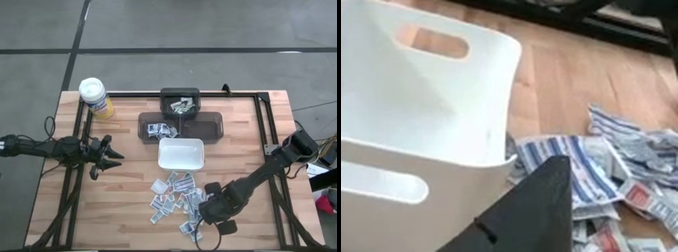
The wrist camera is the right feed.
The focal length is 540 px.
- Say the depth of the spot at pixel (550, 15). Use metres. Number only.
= 0.786
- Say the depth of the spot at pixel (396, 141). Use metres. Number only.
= 0.438
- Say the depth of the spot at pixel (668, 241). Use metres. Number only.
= 0.389
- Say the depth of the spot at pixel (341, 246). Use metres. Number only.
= 0.312
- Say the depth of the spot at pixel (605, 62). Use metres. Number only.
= 0.715
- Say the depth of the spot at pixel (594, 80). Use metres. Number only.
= 0.652
